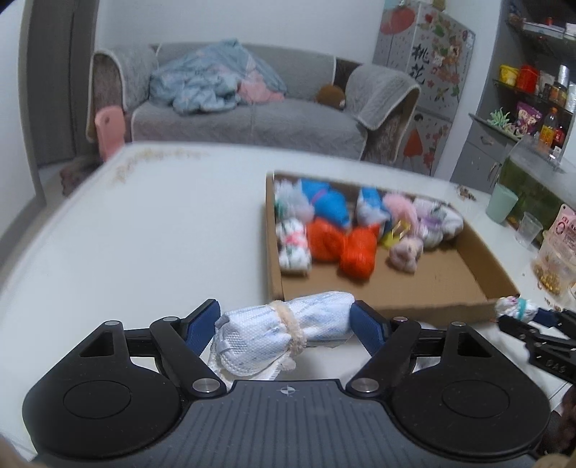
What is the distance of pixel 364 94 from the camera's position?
1.228 meters

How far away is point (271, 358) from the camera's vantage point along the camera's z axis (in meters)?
0.126

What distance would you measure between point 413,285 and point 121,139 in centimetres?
125.3

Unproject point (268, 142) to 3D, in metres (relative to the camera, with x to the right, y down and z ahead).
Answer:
(-0.088, -0.477, 1.191)

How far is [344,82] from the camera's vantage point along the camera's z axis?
4.951ft

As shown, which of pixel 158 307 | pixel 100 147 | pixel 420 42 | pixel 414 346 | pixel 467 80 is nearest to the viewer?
pixel 414 346

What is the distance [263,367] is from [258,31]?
191.6 cm

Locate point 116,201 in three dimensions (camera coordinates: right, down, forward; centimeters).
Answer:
(-26.2, -6.7, 34.8)

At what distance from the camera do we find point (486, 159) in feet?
3.972

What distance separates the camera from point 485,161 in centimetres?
122.3

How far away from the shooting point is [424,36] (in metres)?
1.055

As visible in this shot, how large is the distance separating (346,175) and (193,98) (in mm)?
912

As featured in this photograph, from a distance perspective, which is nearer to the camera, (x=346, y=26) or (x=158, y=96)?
(x=158, y=96)

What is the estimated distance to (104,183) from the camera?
385mm

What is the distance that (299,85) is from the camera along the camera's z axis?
1.516 metres

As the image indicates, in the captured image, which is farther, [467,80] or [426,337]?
[467,80]

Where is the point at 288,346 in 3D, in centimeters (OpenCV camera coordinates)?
(0.1, 5.1, 13.1)

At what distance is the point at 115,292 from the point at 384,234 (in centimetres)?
33.2

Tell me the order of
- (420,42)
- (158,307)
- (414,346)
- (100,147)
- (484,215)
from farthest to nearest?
(420,42) → (100,147) → (484,215) → (158,307) → (414,346)

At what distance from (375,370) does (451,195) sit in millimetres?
685

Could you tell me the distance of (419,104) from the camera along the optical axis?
4.412 feet

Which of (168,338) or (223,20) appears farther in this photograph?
(223,20)

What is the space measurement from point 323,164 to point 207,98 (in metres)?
0.843
